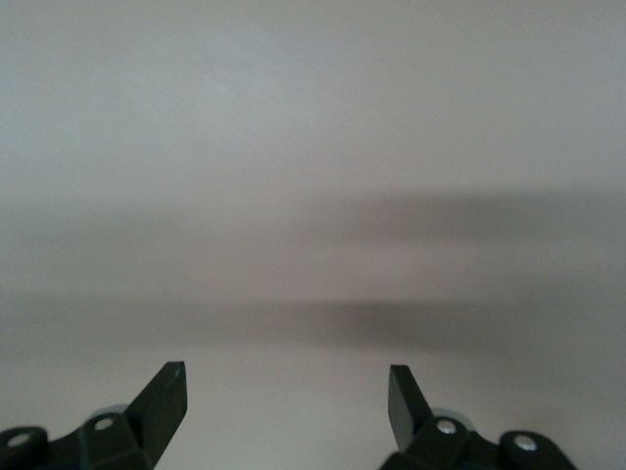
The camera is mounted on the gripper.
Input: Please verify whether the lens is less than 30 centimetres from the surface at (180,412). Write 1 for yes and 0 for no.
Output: 1
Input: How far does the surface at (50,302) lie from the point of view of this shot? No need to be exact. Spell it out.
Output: thirty-one centimetres
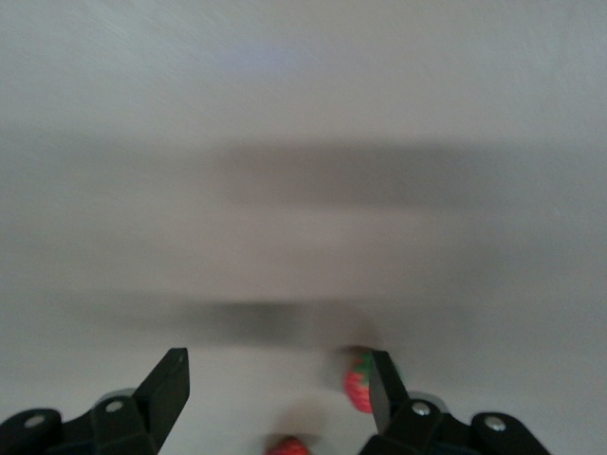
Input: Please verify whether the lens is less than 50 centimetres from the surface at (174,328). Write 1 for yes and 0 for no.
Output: 1
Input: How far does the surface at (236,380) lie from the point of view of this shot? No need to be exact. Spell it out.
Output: twenty-two centimetres
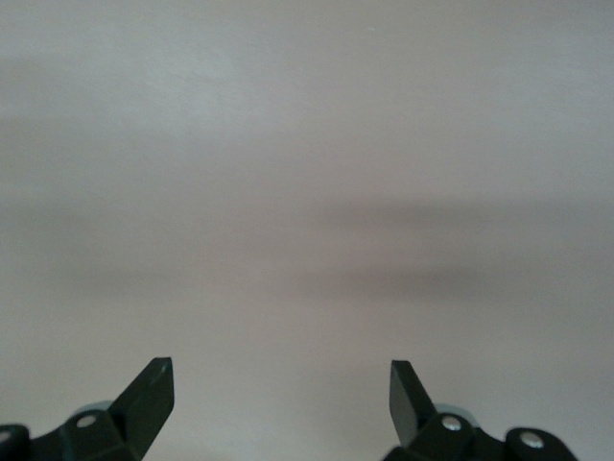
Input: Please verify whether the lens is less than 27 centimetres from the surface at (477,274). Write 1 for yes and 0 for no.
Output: 0
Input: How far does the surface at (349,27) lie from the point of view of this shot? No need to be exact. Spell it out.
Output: thirty-nine centimetres
